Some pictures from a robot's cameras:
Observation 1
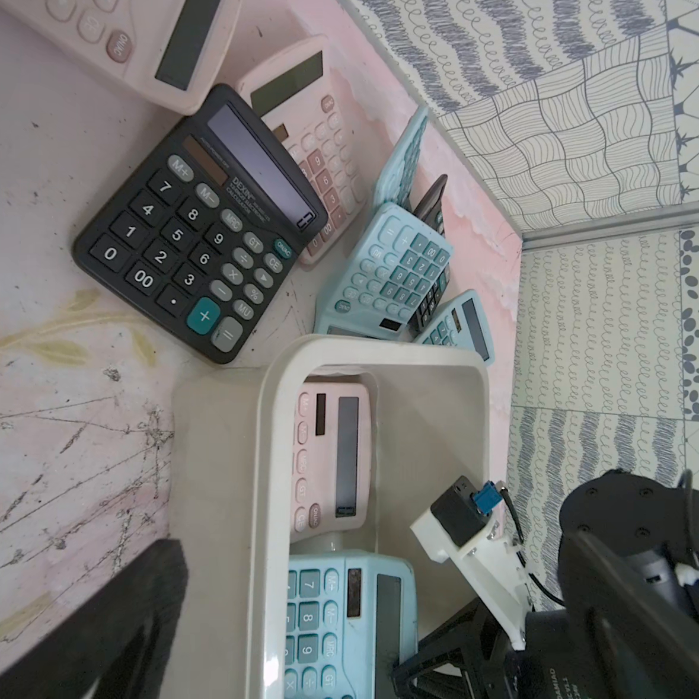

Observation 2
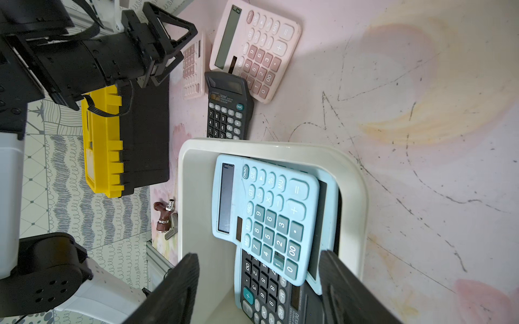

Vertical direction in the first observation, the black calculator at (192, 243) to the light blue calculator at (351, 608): down.
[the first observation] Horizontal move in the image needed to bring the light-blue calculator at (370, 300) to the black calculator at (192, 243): left.
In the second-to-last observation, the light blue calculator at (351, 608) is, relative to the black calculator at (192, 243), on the right.
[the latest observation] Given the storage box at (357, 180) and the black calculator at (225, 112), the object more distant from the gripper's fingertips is the black calculator.
